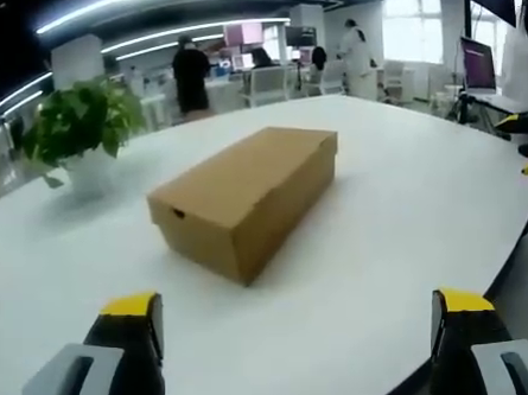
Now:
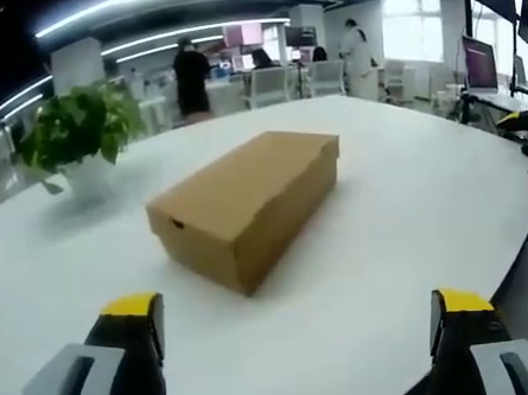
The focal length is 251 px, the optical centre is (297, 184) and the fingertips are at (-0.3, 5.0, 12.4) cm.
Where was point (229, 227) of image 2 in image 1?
[229, 216]
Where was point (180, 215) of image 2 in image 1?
[181, 205]
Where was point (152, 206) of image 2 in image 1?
[153, 197]
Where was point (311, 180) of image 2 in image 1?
[309, 174]
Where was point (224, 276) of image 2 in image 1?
[223, 266]
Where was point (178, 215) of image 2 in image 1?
[179, 204]
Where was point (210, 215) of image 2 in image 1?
[210, 204]
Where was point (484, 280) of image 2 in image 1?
[480, 276]
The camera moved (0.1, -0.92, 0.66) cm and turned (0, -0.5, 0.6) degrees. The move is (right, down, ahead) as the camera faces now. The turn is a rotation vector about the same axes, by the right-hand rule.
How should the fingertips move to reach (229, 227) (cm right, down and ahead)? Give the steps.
Match in image 1: (229, 216)
Lens distortion: too large to triangulate
Depth ≈ 23.3 cm
Right of the camera ≈ -6.5 cm
Down from the camera ≈ 4.1 cm
Offset = (right, down, depth) - fingertips = (-6.5, 4.1, 23.3) - (-0.3, 5.0, 12.4) = (-6.2, -0.9, 10.9) cm
Between the fingers? no
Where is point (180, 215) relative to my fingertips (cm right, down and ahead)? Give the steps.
Match in image 1: (181, 205)
Lens distortion: small
With the camera's turn undone = (181, 205) rotated by (0, 0.5, -0.6) degrees = (184, 206)
Shift in y = 206 - 215 = -9 px, too small to triangulate
Depth ≈ 25.5 cm
Right of the camera ≈ -12.9 cm
Down from the camera ≈ 3.4 cm
Offset = (right, down, depth) - fingertips = (-12.9, 3.4, 25.5) - (-0.3, 5.0, 12.4) = (-12.6, -1.6, 13.1) cm
Between the fingers? no
